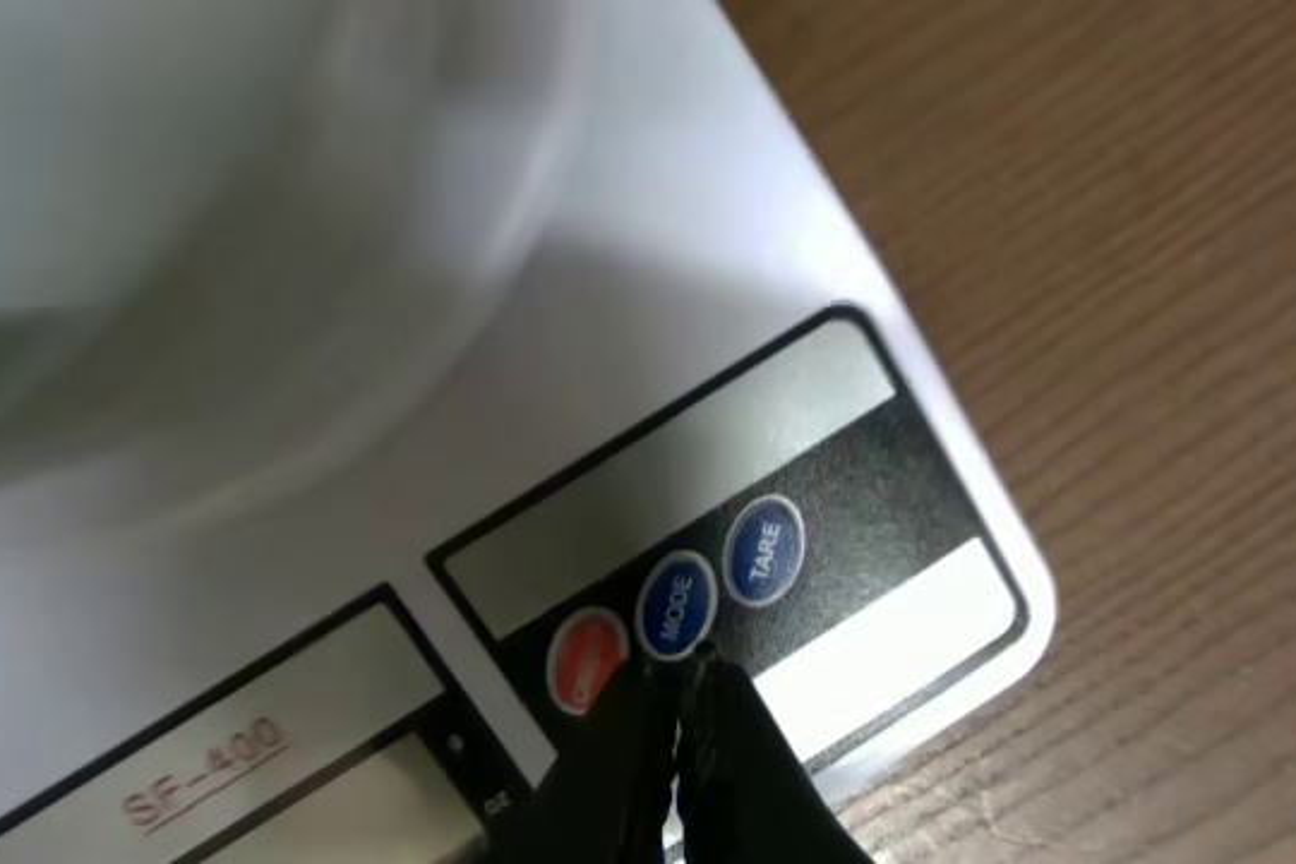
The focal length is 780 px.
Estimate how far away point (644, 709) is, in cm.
8.1
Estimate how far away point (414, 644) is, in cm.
10.5
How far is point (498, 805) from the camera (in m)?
0.11
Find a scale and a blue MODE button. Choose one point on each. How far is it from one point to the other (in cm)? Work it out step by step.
Scale: at (284, 685), depth ≈ 10.4 cm
Blue MODE button: at (680, 596), depth ≈ 10.8 cm
Difference in the image plane ≈ 5.4 cm
Depth difference = 10.8 - 10.4 = 0.4 cm
Distance = √(difference in the image plane² + depth difference²) = √(5.4² + 0.4²) = 5.4 cm
